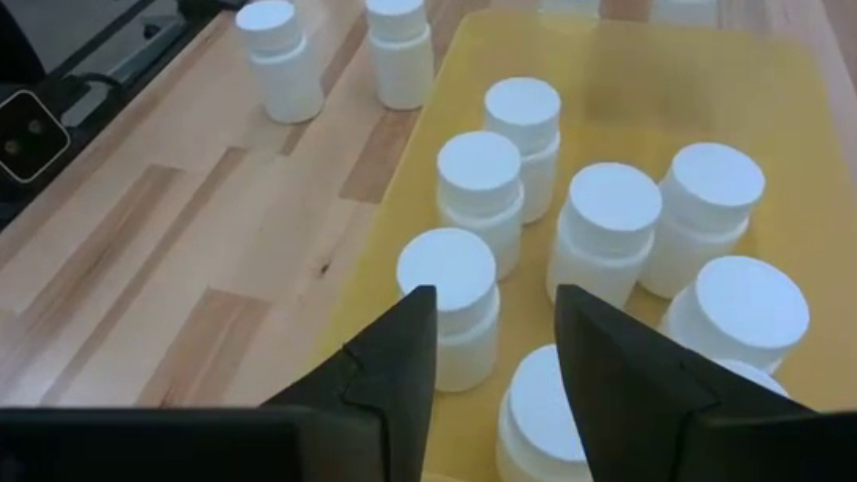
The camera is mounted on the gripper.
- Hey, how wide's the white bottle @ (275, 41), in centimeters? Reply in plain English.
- To fit around the white bottle @ (275, 41), the fingers should spread 3.5 centimeters.
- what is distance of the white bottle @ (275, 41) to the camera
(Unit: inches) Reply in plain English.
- In camera coordinates, the white bottle @ (275, 41) has a depth of 11.9 inches.
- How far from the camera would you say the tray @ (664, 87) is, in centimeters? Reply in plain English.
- Seen from the camera, the tray @ (664, 87) lies at a depth of 30.9 centimeters.
